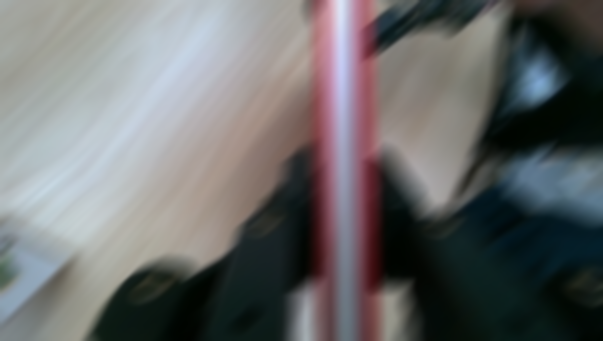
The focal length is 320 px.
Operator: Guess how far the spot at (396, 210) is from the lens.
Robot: approximately 3.1 inches
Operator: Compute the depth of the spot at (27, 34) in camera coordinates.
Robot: approximately 9.1 inches
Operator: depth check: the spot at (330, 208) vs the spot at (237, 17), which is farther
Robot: the spot at (237, 17)
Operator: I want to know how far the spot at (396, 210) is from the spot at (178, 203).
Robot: approximately 8.5 inches
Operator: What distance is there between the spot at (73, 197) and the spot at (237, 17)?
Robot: approximately 8.1 inches
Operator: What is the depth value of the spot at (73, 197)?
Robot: approximately 9.0 inches
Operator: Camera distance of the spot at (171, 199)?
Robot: approximately 10.0 inches
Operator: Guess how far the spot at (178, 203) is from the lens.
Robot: approximately 10.1 inches
